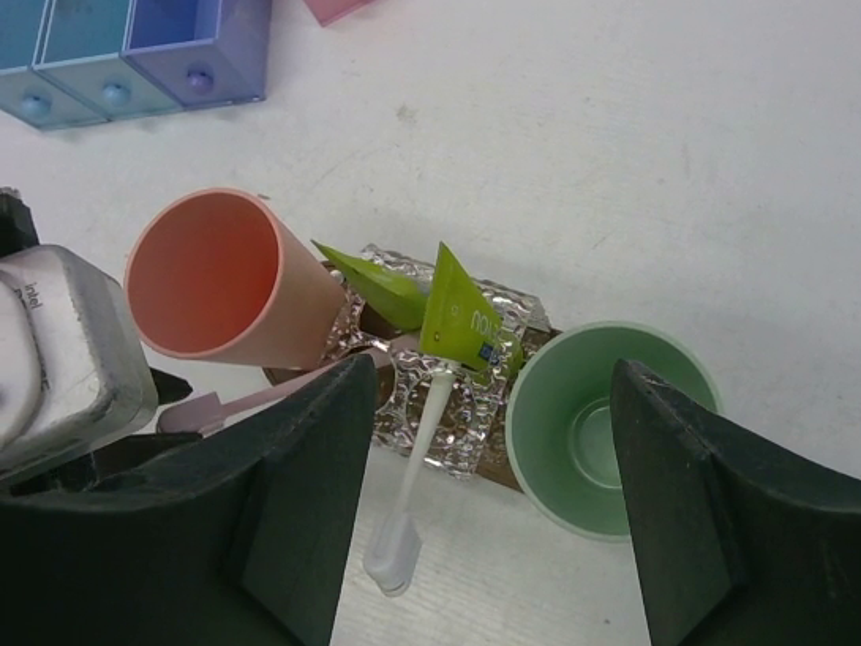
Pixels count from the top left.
Euclidean distance to the salmon-pink cup @ (226, 288) from fingertips: 10.9 in.
jaw tip to the green cup @ (560, 443) distance: 8.6 in.
